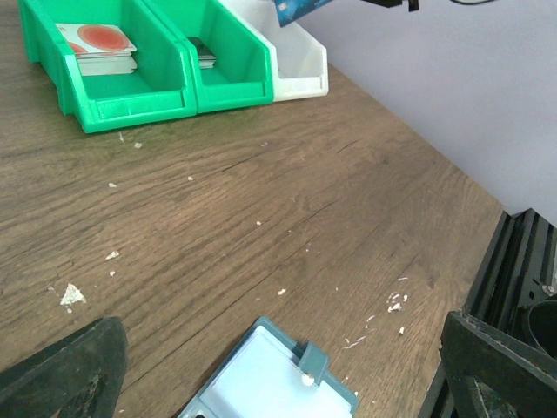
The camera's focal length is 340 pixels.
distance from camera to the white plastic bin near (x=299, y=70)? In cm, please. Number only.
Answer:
55.8
